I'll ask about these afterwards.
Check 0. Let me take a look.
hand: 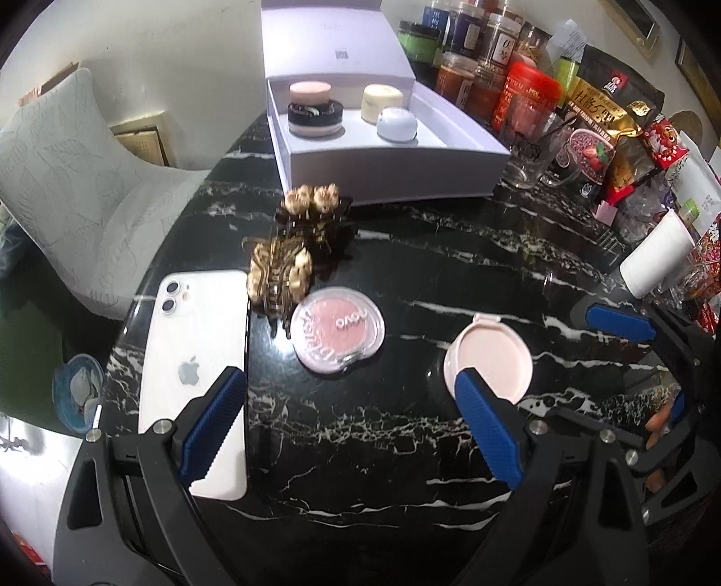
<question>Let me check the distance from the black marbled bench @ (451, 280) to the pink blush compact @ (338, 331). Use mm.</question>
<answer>100 mm.</answer>
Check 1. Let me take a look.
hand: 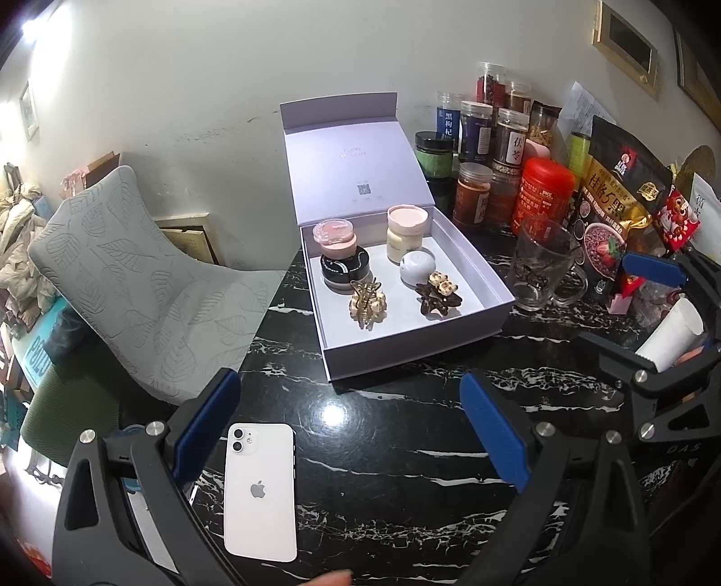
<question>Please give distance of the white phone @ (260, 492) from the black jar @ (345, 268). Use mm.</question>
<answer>284 mm.</answer>
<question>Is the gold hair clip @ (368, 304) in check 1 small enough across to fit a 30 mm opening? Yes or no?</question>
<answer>No.</answer>
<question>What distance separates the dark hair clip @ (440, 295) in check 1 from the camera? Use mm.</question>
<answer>328 mm.</answer>
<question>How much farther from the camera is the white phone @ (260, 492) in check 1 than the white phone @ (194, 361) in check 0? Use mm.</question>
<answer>53 mm.</answer>
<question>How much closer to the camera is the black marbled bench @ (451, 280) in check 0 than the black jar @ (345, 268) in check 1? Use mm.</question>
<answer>160 mm.</answer>
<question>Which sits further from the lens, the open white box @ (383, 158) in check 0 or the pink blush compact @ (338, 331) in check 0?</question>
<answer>The open white box.</answer>
